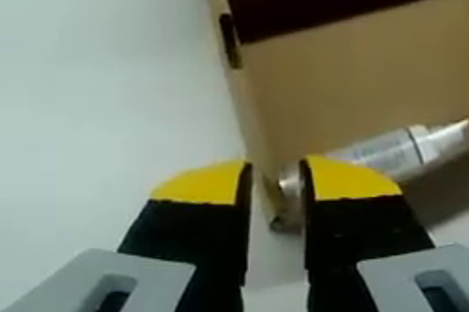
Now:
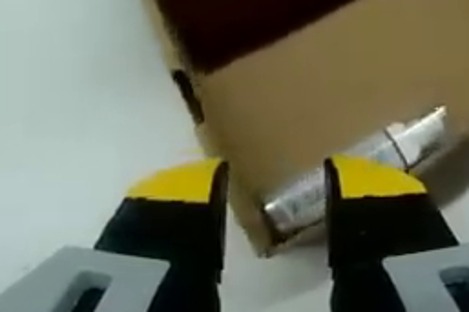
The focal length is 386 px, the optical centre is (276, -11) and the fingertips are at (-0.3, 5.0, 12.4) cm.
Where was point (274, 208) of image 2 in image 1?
[285, 187]
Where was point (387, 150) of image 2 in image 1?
[408, 150]
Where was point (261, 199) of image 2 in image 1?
[279, 175]
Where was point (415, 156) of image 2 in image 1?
[431, 159]
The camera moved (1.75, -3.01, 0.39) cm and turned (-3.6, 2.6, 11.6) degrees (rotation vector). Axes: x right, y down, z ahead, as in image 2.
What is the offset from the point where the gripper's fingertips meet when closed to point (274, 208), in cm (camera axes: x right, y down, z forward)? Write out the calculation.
In image 1: (285, 187)
Lens distortion: too large to triangulate
Depth: about 17.8 cm
Right of the camera: about -0.1 cm
Down from the camera: about 11.4 cm
From the fingertips = (right, down, depth) - fingertips = (-0.1, 11.4, 17.8) - (-0.3, 5.0, 12.4) = (0.2, 6.4, 5.4) cm
Between the fingers? no
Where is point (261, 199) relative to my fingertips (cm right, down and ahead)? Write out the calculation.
In image 1: (279, 175)
Lens distortion: too large to triangulate
Depth: about 18.6 cm
Right of the camera: about -0.8 cm
Down from the camera: about 11.3 cm
From the fingertips = (right, down, depth) - fingertips = (-0.8, 11.3, 18.6) - (-0.3, 5.0, 12.4) = (-0.5, 6.3, 6.2) cm
Between the fingers? no
